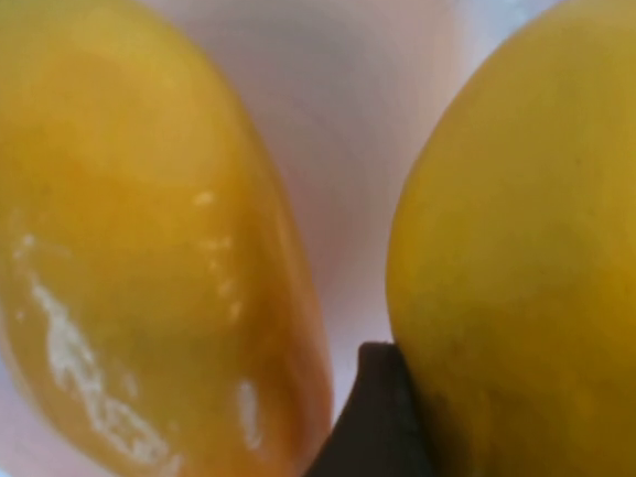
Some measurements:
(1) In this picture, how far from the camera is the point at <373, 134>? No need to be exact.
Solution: Approximately 17 cm.
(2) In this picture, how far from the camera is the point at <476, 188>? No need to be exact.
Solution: Approximately 9 cm.
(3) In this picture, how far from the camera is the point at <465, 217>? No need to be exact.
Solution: Approximately 9 cm.
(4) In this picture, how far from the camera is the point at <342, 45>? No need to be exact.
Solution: Approximately 17 cm.
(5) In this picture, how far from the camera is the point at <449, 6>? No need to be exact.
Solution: Approximately 16 cm.
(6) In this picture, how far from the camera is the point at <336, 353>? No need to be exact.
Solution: Approximately 19 cm.
